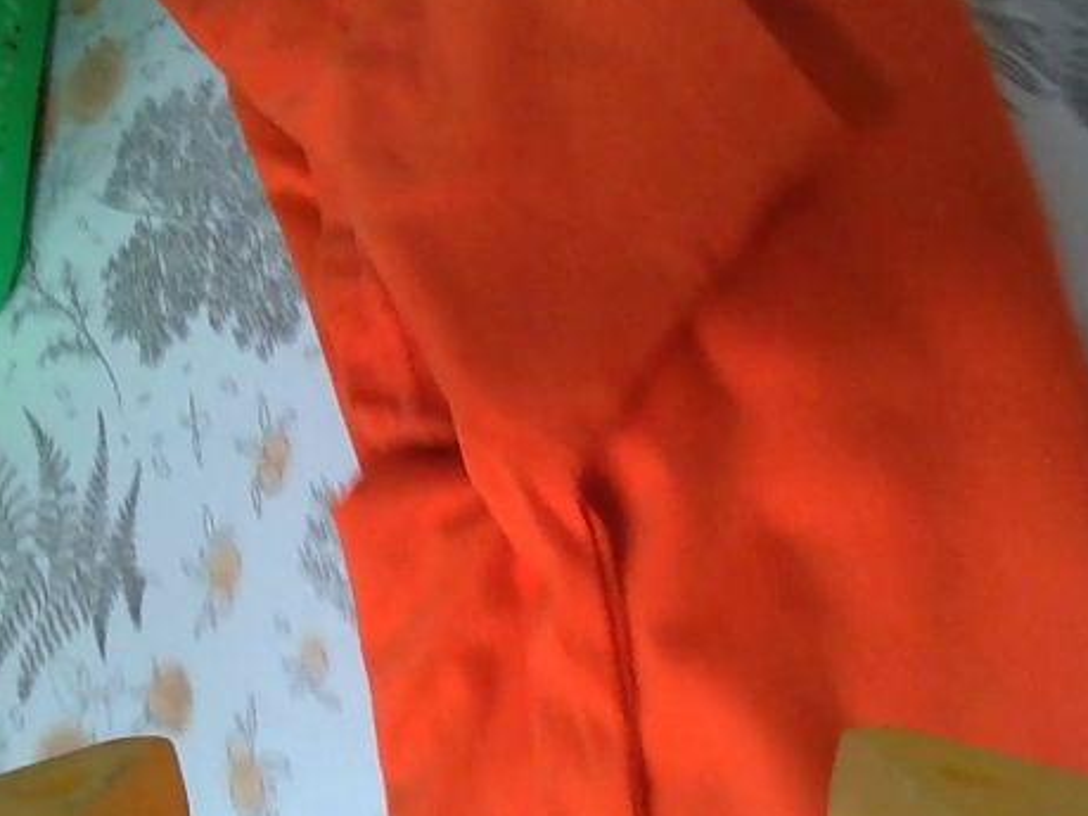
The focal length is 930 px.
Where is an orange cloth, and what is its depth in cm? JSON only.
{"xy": [636, 150], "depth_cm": 18.2}
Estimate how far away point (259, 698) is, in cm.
25.0
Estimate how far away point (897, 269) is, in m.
0.162
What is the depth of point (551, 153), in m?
0.189
